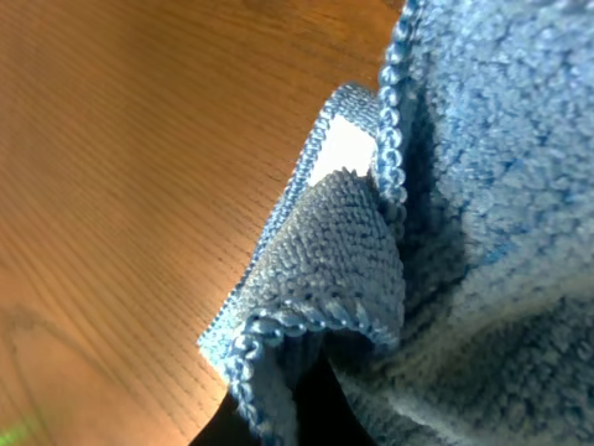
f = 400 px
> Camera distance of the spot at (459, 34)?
4.2in, roughly.
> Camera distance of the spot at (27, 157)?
8.5in, roughly.
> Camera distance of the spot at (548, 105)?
4.1in, roughly.
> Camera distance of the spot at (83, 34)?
7.4in, roughly.
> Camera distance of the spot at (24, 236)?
8.8in, roughly.
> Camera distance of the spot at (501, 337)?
4.7in, roughly.
